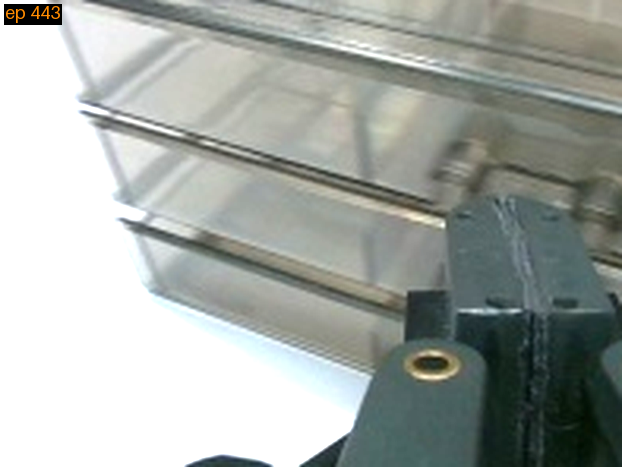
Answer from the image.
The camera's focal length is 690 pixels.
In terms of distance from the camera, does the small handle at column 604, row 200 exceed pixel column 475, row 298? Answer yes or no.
yes
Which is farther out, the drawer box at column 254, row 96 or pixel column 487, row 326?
drawer box at column 254, row 96
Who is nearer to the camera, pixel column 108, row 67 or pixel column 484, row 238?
pixel column 484, row 238
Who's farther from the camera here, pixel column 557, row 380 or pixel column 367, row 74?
pixel column 367, row 74
